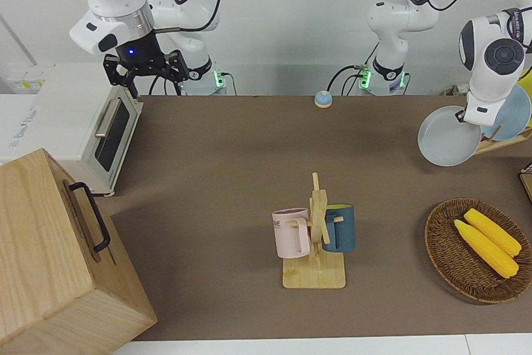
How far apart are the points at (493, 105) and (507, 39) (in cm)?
16.5
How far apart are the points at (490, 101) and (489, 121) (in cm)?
4.6
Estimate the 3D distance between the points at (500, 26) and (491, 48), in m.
0.084
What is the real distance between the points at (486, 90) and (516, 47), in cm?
10.1
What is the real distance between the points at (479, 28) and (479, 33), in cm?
1.3
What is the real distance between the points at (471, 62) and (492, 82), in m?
0.073
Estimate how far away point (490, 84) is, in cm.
69.4
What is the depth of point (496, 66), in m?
0.657
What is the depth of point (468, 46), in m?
0.725
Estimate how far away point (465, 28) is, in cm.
73.5
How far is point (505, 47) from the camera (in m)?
0.652
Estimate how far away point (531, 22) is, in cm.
68.0
